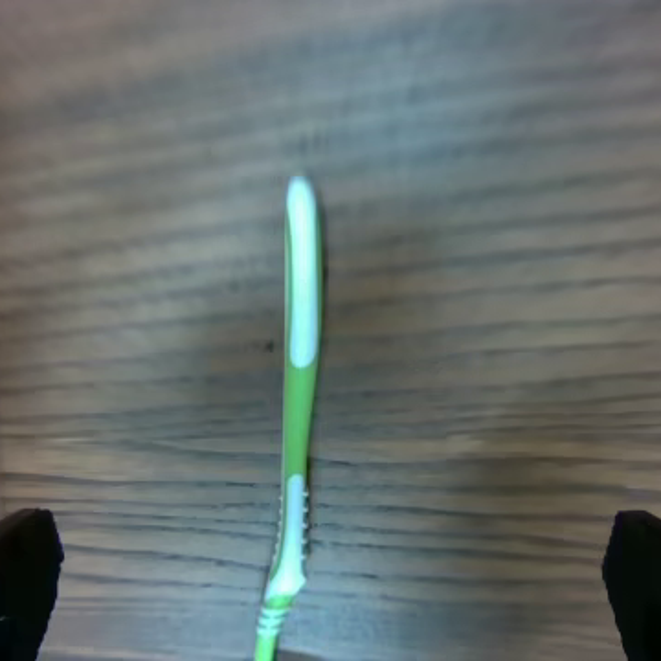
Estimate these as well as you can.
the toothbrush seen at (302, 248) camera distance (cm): 16
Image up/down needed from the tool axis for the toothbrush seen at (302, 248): up
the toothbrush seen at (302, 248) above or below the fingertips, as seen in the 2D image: above
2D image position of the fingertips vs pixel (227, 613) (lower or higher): higher
